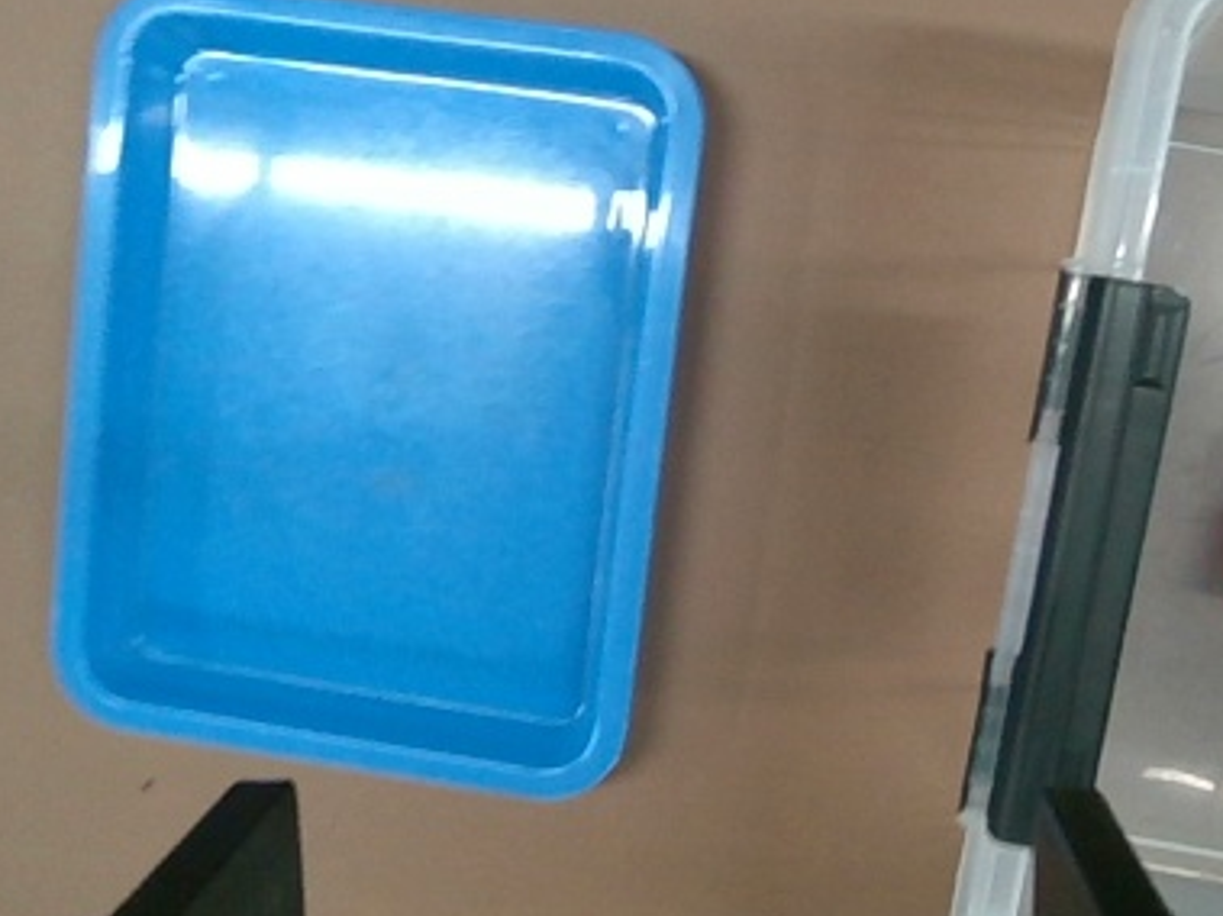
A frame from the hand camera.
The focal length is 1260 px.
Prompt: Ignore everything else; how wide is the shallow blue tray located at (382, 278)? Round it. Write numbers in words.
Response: twenty-six centimetres

